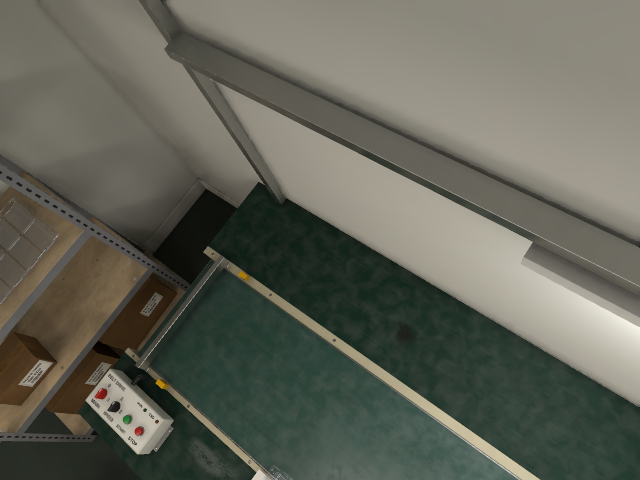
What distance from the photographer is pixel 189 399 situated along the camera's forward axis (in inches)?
64.82

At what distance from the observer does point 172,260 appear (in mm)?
2750

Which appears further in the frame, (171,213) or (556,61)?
(171,213)

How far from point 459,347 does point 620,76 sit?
113.4 cm

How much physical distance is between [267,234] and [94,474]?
1574 mm

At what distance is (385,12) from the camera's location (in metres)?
0.64

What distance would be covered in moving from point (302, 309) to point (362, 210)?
449mm

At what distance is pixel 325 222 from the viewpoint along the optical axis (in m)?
1.78

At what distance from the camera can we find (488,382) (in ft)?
4.78

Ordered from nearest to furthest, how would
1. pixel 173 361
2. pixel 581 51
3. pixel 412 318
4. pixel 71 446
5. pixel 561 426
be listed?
pixel 581 51 < pixel 561 426 < pixel 412 318 < pixel 173 361 < pixel 71 446

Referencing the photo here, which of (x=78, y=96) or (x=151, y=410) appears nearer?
(x=151, y=410)

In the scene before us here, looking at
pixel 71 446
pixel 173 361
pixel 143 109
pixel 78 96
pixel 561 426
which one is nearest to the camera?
pixel 561 426

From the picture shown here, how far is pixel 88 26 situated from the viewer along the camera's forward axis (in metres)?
1.57

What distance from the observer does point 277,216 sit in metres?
1.83

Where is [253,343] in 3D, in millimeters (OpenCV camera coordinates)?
(-225, 351, 1670)

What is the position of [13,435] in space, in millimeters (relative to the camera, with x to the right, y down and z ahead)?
(-1233, 787, 1984)

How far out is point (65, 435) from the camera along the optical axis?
225.2cm

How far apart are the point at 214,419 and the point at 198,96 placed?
3.348 ft

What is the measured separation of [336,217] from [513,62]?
111.0 cm

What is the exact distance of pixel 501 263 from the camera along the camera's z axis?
110.9 centimetres

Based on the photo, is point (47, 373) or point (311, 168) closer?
point (311, 168)

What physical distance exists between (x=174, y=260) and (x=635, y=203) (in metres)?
2.43

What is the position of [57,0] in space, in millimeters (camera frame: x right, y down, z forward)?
(-821, -749, 1542)
